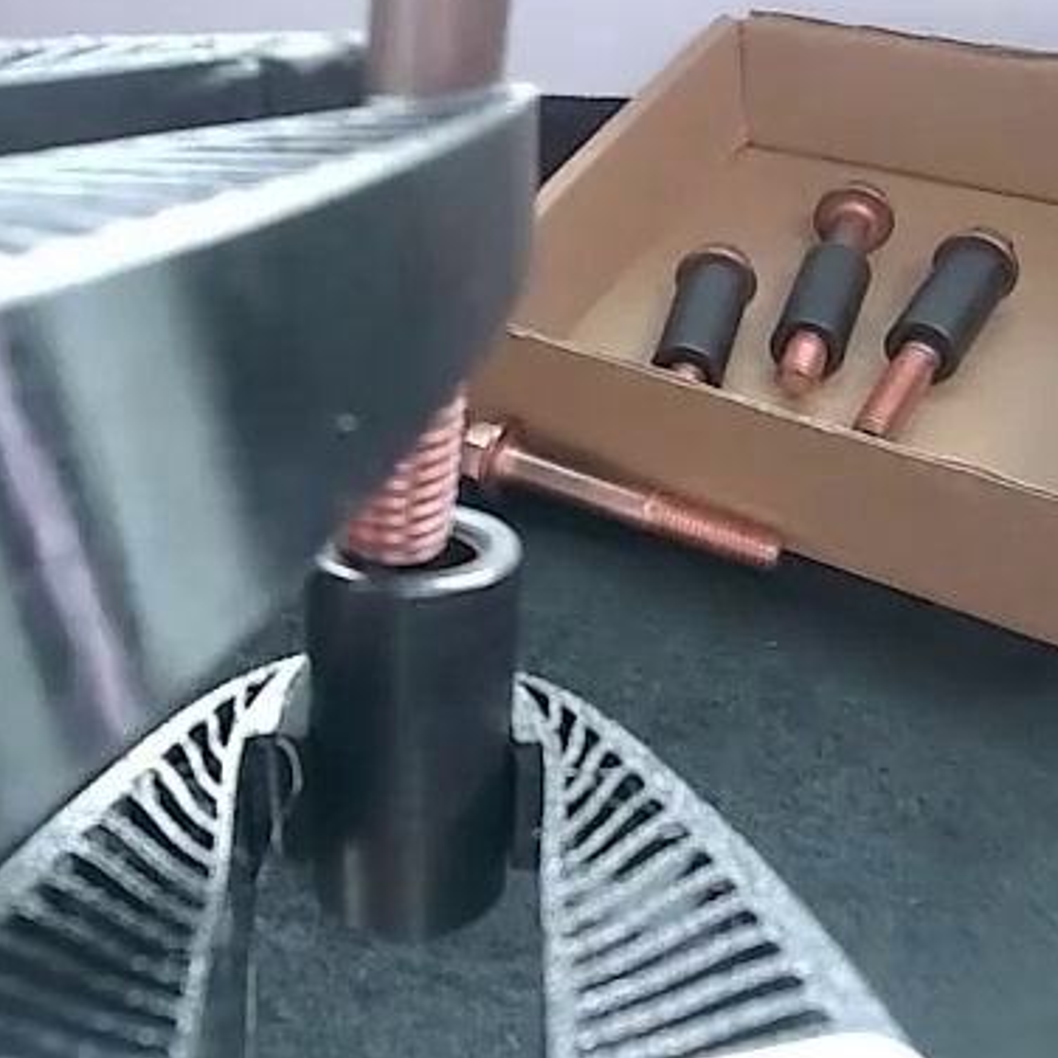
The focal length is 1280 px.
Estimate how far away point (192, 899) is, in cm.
9.3
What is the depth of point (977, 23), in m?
0.377
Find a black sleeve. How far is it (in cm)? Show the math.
Location: (415, 662)
Endpoints: (311, 715), (511, 731)
Apparent size = √((511 − 311)² + (731 − 715)²) = 201 px
Actual size ≈ 1.8 cm
Depth = focal length × actual size ÷ apparent size = 1280 × 1.8 ÷ 201 = 11.5 cm
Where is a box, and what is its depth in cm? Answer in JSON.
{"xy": [865, 507], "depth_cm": 26.4}
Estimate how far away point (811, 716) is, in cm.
26.5
